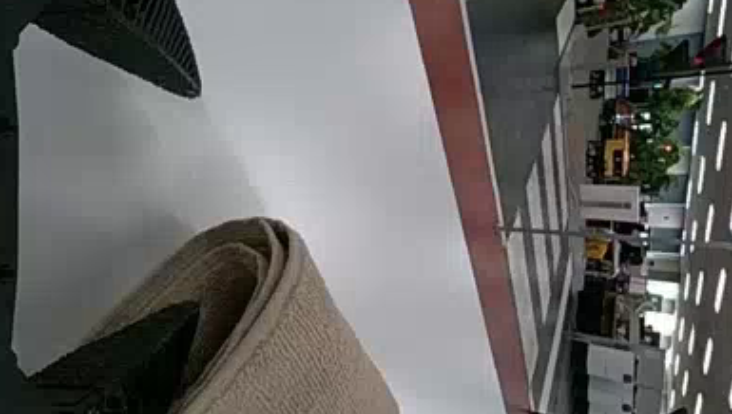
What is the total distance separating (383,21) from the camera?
34.2 cm

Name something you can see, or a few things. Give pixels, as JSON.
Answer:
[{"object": "towel", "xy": [291, 352]}]

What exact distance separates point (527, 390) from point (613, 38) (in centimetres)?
688.6

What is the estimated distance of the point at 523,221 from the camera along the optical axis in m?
4.36

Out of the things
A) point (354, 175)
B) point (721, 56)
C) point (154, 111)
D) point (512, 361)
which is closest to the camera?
point (154, 111)

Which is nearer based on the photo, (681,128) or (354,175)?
(354,175)

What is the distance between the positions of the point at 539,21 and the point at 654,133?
612.3cm

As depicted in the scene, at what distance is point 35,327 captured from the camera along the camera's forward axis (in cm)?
15.5

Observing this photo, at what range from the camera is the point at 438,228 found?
45.3cm

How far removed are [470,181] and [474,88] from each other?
2.241 ft

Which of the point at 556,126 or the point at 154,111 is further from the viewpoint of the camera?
the point at 556,126

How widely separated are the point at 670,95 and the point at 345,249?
11243mm

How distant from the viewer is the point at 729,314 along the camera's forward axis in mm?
6765

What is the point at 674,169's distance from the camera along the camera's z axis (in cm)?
898.2

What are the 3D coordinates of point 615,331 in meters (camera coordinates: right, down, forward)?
(4.931, 2.470, 8.171)

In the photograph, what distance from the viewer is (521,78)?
4.15 metres

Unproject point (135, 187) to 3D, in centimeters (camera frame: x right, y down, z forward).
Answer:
(-10.3, -0.9, 18.3)

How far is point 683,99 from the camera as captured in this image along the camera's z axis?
888.7 cm
